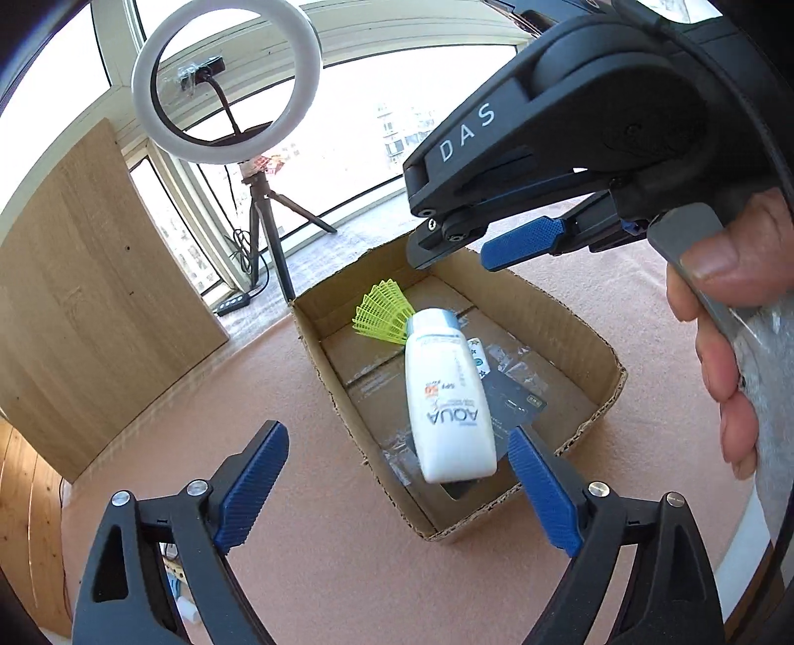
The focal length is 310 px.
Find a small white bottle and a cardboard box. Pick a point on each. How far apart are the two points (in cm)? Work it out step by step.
Small white bottle: at (447, 406), depth ≈ 14.9 cm
Cardboard box: at (533, 339), depth ≈ 24.3 cm
Offset in the image plane ≈ 9.6 cm
Depth offset = 24.3 − 14.9 = 9.4 cm
Distance = √(offset in the image plane² + depth offset²) = √(9.6² + 9.4²) = 13.4 cm
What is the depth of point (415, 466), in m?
0.213
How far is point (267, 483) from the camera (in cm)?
8.5
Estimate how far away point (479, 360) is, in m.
0.221
